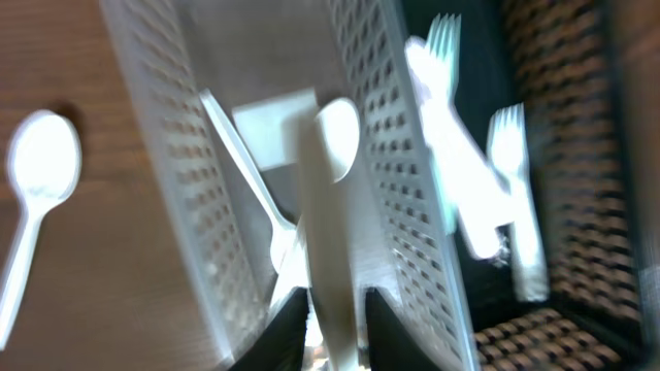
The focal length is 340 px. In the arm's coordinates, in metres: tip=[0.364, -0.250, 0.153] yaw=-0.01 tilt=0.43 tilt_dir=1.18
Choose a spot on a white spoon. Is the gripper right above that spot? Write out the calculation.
White spoon: pixel (44, 147)
Where the gripper would land: (295, 220)
Offset right in the picture ≈ -0.161 m
Offset up in the picture ≈ 0.050 m
Picture right, in the arm's axes = (cos(yaw), sin(yaw)) = (cos(-0.01), sin(-0.01)) = (1.000, -0.010)
Picture up, in the arm's axes = (-sin(yaw), cos(yaw)) = (0.010, 1.000)
Move = offset right × picture right + offset up × picture up = -0.161 × (1.000, -0.010) + 0.050 × (0.010, 1.000) = (-0.161, 0.052) m
Goal = tip + move = (0.364, -0.250) + (-0.161, 0.052) = (0.203, -0.198) m
Length of the move = √((-0.161)² + 0.052²) = 0.169 m
Lined up (within 0.02 m)? 0.169 ≥ 0.02, so no
